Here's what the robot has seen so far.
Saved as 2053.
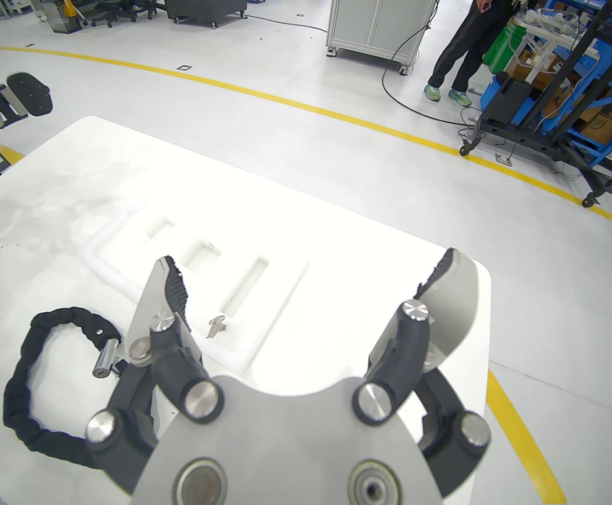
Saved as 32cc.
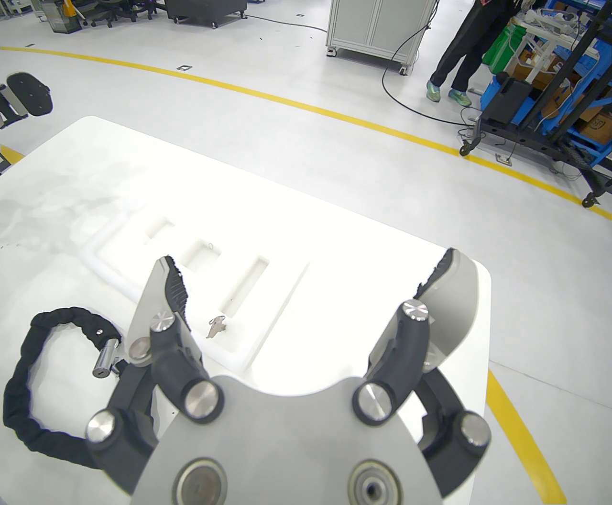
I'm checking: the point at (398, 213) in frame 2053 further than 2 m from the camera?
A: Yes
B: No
B
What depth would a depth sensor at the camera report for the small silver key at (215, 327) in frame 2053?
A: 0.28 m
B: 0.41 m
A
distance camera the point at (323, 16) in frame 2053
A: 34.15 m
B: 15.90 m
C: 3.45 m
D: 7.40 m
C
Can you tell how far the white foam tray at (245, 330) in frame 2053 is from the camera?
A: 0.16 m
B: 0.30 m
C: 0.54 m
B
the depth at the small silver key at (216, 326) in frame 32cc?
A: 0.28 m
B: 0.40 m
A
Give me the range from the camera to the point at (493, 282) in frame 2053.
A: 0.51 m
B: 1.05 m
B
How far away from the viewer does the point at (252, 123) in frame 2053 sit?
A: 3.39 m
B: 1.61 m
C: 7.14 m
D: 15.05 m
B
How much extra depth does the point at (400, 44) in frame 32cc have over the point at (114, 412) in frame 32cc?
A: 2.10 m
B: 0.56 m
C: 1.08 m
A
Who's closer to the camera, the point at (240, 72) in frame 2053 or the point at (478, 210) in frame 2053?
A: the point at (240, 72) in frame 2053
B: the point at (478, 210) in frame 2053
B
